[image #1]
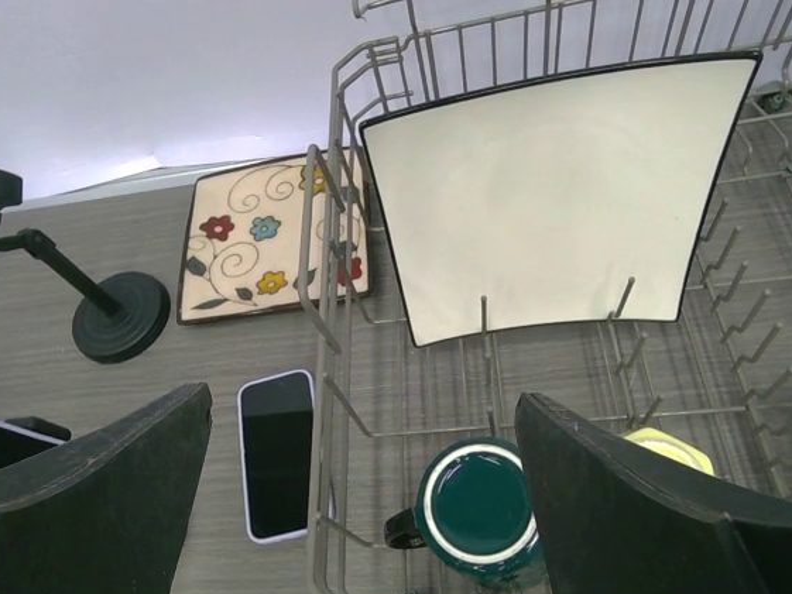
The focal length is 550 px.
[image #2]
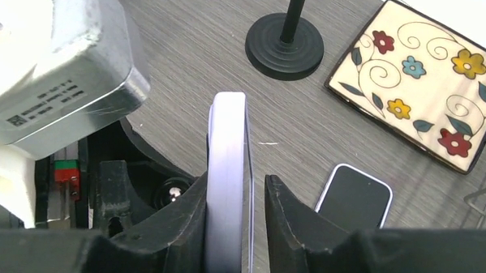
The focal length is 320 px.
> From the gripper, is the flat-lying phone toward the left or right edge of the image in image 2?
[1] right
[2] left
1
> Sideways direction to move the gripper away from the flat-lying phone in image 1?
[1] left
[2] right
2
